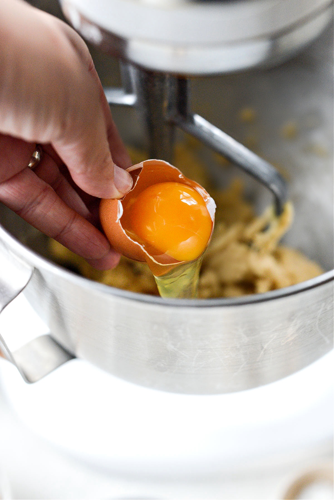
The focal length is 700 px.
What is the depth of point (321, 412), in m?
0.29
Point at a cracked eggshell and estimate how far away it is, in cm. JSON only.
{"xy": [139, 184], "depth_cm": 29.4}
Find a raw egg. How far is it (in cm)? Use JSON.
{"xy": [159, 217], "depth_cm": 28.7}
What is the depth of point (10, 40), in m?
0.22
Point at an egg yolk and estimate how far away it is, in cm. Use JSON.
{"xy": [170, 220], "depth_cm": 28.6}
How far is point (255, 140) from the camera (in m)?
0.41
